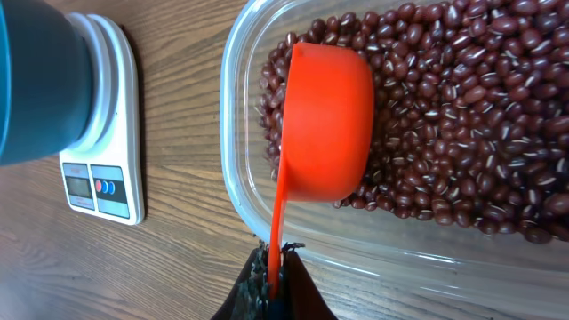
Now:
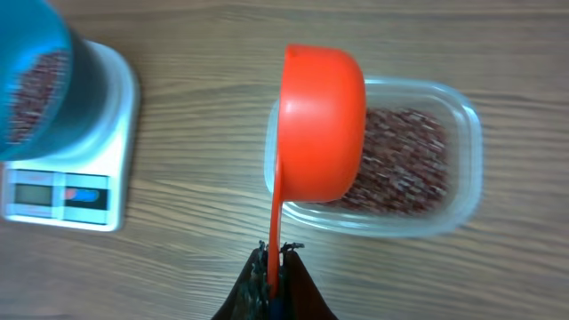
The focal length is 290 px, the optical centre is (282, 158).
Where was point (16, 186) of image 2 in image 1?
[66, 178]
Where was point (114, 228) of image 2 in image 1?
[136, 221]
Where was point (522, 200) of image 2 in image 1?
out of view
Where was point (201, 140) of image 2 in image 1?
[201, 112]
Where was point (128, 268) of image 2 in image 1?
[157, 264]
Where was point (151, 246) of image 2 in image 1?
[172, 242]
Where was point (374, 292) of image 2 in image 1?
out of view
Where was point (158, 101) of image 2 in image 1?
[156, 70]
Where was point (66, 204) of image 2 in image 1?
[97, 196]
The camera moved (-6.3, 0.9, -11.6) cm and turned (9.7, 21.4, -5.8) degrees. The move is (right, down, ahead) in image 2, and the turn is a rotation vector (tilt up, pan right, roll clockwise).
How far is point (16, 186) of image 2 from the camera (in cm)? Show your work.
Same point in image 1: (66, 178)
Lens distortion: small
With the camera's turn undone = (66, 178) rotated by (-9.7, -21.4, 5.8) degrees = (-200, 211)
Shift in x = -200 - 16 = -216 px
Pixels from centre = -200 - 282 = -482 px
Depth = (focal length * move right - pixels from centre * move ahead) / shift = (290 * (-6.3) - (-482) * (-11.6)) / (-216) = (-1827 - 5591.2) / (-216) = -7418.2 / (-216) = 34.3 cm
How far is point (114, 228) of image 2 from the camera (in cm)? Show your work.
Same point in image 1: (136, 221)
Lens distortion: small
With the camera's turn undone = (136, 221) rotated by (-9.7, -21.4, 5.8) degrees = (-71, 280)
Shift in x = -71 - 114 = -185 px
Pixels from centre = -71 - 282 = -353 px
Depth = (focal length * move right - pixels from centre * move ahead) / shift = (290 * (-6.3) - (-353) * (-11.6)) / (-185) = (-1827 - 4094.8) / (-185) = -5921.8 / (-185) = 32.0 cm
